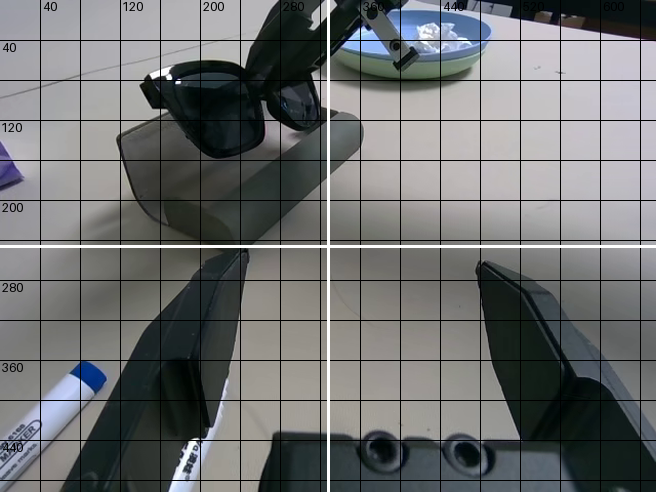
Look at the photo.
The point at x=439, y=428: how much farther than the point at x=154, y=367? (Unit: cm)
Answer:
8.9 cm.
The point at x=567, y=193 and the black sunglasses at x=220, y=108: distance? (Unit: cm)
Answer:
24.5 cm.
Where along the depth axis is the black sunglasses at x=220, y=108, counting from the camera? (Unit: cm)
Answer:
22.4 cm.
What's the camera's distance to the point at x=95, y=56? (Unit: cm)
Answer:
48.3 cm.
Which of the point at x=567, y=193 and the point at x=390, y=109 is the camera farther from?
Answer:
The point at x=390, y=109.
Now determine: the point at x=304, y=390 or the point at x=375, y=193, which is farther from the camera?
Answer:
The point at x=375, y=193.
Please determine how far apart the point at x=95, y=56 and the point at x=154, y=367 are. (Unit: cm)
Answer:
53.9 cm.
